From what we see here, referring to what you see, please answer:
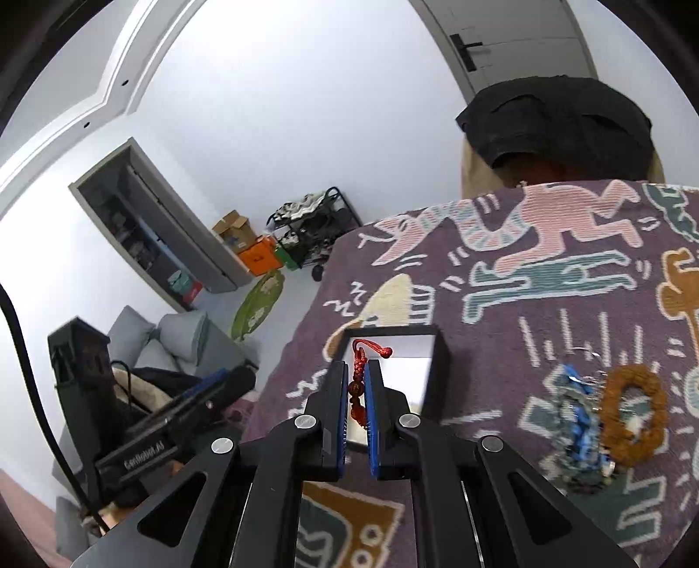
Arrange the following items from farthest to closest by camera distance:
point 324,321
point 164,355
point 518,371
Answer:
1. point 164,355
2. point 324,321
3. point 518,371

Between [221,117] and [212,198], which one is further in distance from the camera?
[212,198]

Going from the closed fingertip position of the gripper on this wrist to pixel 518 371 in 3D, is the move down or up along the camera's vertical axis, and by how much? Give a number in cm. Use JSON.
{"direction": "down", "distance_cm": 3.0}

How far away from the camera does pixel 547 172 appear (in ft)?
1.358

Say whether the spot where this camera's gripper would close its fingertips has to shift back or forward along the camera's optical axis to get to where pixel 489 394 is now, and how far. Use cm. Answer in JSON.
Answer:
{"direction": "forward", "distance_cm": 8.7}

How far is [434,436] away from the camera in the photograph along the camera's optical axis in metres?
0.070

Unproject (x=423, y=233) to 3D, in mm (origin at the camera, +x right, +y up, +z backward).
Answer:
(115, 111, -422)

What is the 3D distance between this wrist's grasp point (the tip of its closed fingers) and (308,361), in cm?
24.5

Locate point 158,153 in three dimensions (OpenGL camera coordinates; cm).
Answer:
(-184.7, 139.5, -175.1)

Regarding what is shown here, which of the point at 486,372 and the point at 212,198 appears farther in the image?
the point at 212,198

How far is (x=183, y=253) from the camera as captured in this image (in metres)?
2.576

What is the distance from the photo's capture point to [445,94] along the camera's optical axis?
43.06 inches

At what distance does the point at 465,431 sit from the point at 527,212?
1.012ft

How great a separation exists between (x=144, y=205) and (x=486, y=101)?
10.016 feet

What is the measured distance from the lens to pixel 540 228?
0.301 meters

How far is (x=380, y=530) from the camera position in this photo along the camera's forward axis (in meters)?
0.172

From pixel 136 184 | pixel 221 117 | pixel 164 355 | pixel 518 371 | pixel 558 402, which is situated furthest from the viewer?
pixel 136 184

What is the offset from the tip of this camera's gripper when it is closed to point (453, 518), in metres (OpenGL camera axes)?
(0.020, -0.010, 0.088)

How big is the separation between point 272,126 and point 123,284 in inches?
67.07

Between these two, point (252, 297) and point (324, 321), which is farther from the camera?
point (252, 297)

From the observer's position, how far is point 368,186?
1.740 m

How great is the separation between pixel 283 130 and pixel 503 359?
1903 mm

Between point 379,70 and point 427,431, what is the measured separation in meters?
1.674

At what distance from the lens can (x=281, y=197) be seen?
2.017m

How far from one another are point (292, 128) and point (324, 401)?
74.88 inches

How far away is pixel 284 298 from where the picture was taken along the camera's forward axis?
6.863 feet

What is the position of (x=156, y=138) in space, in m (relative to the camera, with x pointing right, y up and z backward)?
(-1.878, 1.544, -1.689)
